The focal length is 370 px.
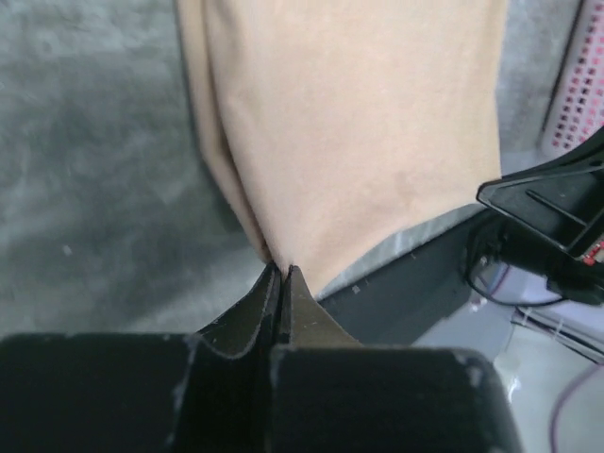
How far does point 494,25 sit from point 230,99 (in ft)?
0.784

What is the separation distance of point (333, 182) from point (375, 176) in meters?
0.036

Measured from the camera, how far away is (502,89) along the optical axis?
343 millimetres

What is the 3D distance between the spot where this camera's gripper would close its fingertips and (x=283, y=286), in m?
0.030

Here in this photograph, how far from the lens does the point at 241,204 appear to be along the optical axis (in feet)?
0.510

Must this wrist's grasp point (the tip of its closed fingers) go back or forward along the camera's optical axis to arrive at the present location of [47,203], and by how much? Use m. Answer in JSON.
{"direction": "back", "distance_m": 0.029}

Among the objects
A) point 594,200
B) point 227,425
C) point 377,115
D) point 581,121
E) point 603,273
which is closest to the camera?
point 227,425

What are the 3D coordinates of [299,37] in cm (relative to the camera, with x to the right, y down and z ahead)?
(0.0, -8.4, 16.1)

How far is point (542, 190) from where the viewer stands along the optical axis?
272 mm

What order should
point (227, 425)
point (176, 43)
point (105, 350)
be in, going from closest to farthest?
1. point (105, 350)
2. point (227, 425)
3. point (176, 43)

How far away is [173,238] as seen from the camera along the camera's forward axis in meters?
0.157

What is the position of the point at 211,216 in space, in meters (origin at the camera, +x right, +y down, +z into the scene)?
(-0.040, -0.006, 0.167)

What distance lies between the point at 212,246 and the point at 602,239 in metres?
0.271

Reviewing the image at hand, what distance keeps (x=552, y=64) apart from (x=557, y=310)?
464 millimetres

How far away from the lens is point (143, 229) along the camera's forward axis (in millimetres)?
146

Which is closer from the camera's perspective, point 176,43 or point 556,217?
point 176,43

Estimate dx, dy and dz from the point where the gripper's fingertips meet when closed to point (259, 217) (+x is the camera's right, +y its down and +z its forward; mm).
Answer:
(-12, -22, 6)

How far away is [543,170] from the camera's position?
0.273 m

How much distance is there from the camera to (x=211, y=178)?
0.160m

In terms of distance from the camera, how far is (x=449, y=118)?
0.263 m

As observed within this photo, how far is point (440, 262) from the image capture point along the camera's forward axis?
1.211 ft

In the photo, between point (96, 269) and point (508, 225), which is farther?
point (508, 225)

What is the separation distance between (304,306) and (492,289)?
52.1 cm

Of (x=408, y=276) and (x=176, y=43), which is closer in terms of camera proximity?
(x=176, y=43)

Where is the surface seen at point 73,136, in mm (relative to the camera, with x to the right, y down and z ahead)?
(-74, -30, 119)

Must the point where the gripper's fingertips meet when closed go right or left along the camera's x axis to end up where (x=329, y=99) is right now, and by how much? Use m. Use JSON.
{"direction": "right", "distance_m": 0.020}

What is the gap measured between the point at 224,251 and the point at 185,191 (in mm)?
38
